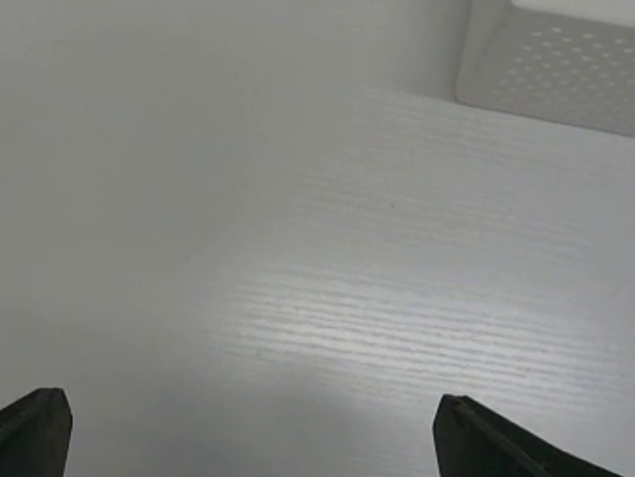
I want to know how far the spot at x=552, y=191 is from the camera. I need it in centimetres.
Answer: Close to 37.2 centimetres.
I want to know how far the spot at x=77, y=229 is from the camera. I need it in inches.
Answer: Close to 14.3 inches.
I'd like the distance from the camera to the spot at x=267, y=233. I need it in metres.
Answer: About 0.365 metres.
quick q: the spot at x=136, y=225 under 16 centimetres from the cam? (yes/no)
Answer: No
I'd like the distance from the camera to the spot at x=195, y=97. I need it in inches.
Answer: 14.8 inches from the camera.
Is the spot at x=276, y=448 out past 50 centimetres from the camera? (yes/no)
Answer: No
